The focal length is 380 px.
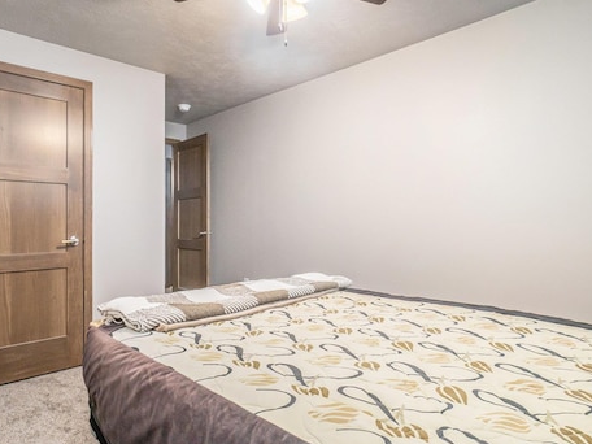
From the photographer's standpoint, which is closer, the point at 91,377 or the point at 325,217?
the point at 91,377

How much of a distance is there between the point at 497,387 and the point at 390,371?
0.90ft

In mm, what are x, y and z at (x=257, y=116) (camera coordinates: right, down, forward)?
(-453, -1207, 4258)

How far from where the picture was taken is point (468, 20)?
273 cm

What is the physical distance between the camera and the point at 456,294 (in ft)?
9.53

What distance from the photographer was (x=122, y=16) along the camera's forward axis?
7.78 feet

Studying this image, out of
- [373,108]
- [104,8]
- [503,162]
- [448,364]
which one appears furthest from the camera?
[373,108]

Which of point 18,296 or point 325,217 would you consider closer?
point 18,296

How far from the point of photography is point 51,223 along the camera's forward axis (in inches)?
106

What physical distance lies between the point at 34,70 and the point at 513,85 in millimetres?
3359

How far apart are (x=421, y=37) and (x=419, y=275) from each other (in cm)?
182

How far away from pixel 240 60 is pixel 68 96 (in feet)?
4.68

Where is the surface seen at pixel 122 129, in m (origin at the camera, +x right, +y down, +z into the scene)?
(-1.51, -0.80, 3.11)

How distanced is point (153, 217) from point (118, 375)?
229 cm

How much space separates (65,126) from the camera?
9.07ft

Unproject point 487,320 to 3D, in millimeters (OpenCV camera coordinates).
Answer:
(856, 443, 1831)

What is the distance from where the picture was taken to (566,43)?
2.45 metres

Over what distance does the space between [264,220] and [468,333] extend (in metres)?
2.84

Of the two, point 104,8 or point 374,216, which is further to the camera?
point 374,216

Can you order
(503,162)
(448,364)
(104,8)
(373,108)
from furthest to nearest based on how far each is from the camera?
(373,108), (503,162), (104,8), (448,364)

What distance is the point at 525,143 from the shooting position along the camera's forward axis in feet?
8.53

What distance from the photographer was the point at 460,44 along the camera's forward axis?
9.35 ft

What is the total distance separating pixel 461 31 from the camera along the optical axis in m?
2.84
